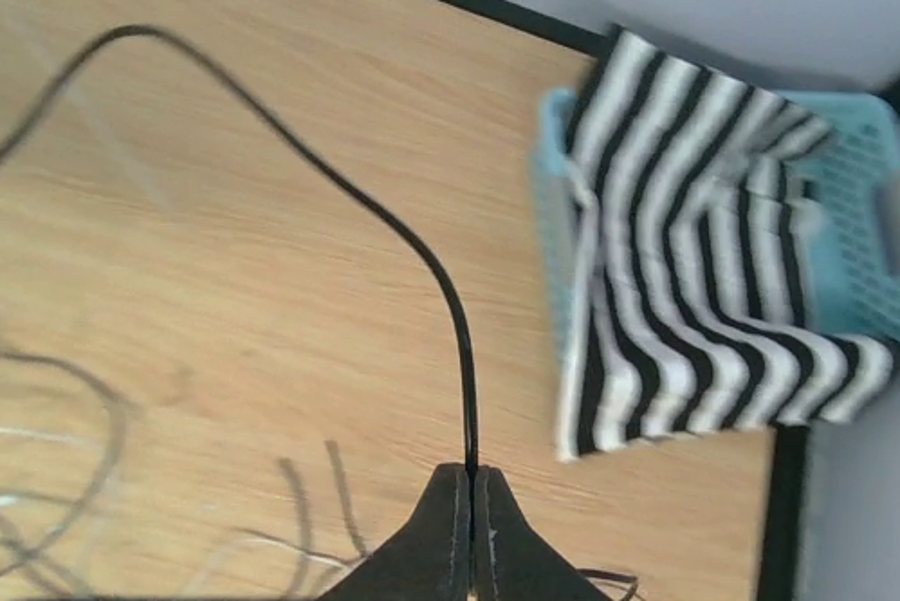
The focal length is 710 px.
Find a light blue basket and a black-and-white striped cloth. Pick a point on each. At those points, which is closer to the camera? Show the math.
Light blue basket: pixel (872, 260), depth ≈ 57.2 cm
Black-and-white striped cloth: pixel (691, 338), depth ≈ 50.5 cm
Compare the depths: 50.5 < 57.2
Answer: black-and-white striped cloth
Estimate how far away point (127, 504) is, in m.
0.452
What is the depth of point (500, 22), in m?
0.581
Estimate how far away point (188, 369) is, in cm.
47.6
